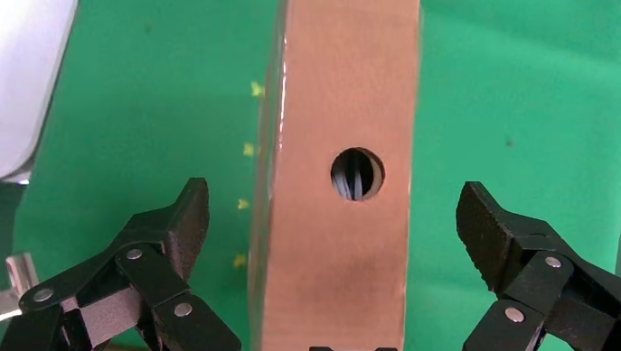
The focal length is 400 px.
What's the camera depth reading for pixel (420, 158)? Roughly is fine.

approx. 39 cm

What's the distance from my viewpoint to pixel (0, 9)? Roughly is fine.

approx. 37 cm

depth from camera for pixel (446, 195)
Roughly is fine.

approx. 39 cm

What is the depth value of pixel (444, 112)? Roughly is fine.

approx. 40 cm

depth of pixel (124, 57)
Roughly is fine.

approx. 38 cm

